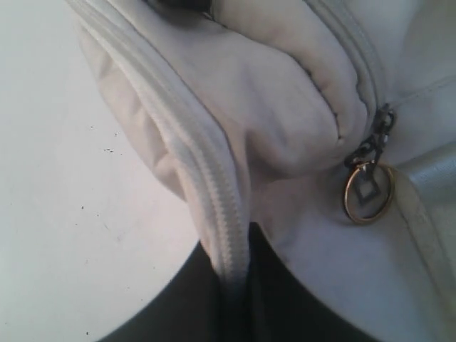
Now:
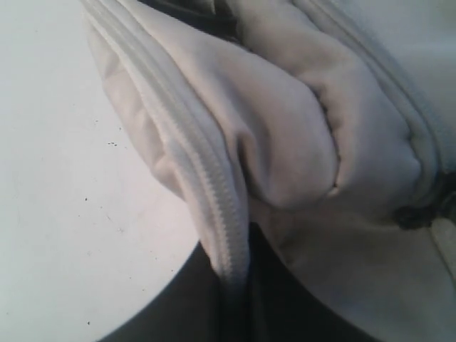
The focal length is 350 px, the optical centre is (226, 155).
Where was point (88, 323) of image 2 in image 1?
[87, 333]
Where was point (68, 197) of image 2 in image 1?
[64, 205]
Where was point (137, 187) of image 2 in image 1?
[133, 194]
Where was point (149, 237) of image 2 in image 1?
[147, 245]
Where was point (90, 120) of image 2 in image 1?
[85, 126]
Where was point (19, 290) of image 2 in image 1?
[18, 299]
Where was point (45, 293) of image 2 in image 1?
[43, 302]
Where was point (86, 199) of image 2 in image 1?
[82, 207]
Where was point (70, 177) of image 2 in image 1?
[66, 184]
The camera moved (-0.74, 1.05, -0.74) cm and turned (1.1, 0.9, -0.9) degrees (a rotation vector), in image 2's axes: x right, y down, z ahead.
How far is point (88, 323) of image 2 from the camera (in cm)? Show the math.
Match in image 1: (87, 333)
Lens distortion: small
With the camera's turn undone = (87, 333) rotated by (-1.1, -0.9, 0.9) degrees = (76, 340)
Disparity in y = 340 - 323 = 17 px
Pixels from centre = 340 - 155 = 185 px
Depth = (focal length * move down - pixels from centre * move ahead) / disparity = (350 * 1.05 - 185 * (-0.74)) / 17 = (367.5 - (-136.9)) / 17 = 504.4 / 17 = 29.7 cm
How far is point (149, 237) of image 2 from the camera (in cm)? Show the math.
Match in image 1: (147, 245)
Lens distortion: small
With the camera's turn undone = (147, 245) rotated by (-1.1, -0.9, 0.9) degrees = (139, 251)
Disparity in y = 251 - 237 = 14 px
Pixels from centre = 251 - 155 = 96 px
Depth = (focal length * move down - pixels from centre * move ahead) / disparity = (350 * 1.05 - 96 * (-0.74)) / 14 = (367.5 - (-71.04)) / 14 = 438.54 / 14 = 31.3 cm
